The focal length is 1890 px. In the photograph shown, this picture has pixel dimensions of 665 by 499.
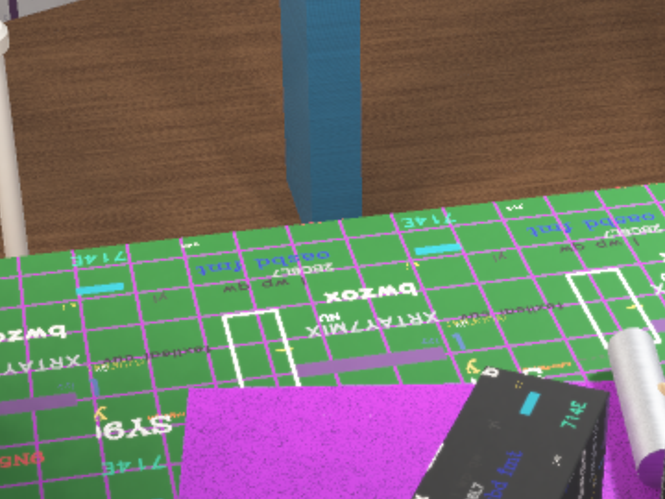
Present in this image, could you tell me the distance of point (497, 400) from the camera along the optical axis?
0.889 meters

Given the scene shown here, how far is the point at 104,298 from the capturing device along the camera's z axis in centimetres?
114.3

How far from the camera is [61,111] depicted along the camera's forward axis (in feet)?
9.688

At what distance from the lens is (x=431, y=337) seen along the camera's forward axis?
1.102 m

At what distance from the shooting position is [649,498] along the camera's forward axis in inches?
38.35
